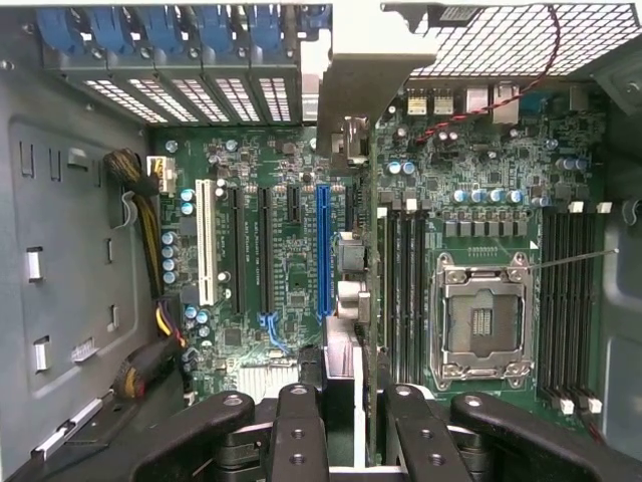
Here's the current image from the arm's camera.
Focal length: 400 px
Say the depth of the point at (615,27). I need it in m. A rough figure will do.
0.18 m, roughly.
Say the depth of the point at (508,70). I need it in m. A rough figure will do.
0.23 m, roughly.
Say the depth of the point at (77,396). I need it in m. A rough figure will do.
0.19 m, roughly.
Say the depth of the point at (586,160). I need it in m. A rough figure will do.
0.28 m, roughly.
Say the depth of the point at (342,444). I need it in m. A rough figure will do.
0.11 m, roughly.
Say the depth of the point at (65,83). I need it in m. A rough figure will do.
0.18 m, roughly.
